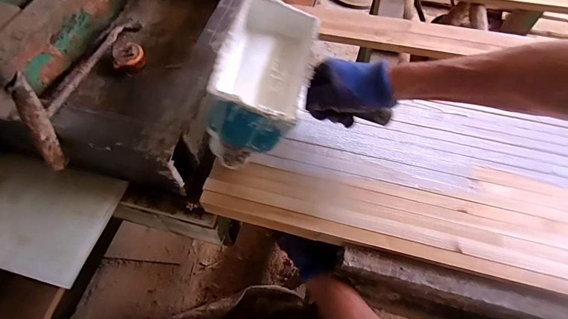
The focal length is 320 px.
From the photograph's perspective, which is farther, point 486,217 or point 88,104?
point 88,104

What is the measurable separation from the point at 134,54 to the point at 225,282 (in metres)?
0.928

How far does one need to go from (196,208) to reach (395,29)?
0.541m

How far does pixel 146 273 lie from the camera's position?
1247 millimetres

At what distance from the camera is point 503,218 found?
42.8 centimetres

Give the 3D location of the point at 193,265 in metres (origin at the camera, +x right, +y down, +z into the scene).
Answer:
(-0.355, 0.417, 1.244)

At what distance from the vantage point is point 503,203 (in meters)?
0.439

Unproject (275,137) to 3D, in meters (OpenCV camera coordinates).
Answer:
(-0.009, -0.026, 0.362)

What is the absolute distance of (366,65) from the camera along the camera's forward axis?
1.233 feet

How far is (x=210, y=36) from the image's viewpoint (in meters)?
0.500

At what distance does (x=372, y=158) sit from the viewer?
472 millimetres

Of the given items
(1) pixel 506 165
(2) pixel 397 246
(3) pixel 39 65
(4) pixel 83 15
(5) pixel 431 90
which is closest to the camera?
(5) pixel 431 90

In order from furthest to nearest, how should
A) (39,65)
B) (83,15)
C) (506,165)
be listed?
1. (83,15)
2. (39,65)
3. (506,165)

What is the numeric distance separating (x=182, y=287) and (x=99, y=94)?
0.883 m

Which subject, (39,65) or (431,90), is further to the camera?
(39,65)

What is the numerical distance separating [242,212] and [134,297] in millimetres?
1033

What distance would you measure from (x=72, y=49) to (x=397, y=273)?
0.665 meters

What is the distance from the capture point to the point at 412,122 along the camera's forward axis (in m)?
0.508

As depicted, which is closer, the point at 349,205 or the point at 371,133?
the point at 349,205

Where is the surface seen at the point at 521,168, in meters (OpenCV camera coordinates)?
(0.350, 0.013, 0.468)

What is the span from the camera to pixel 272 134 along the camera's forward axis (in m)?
0.358

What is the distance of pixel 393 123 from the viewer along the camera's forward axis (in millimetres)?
505

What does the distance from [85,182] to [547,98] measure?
1.983ft
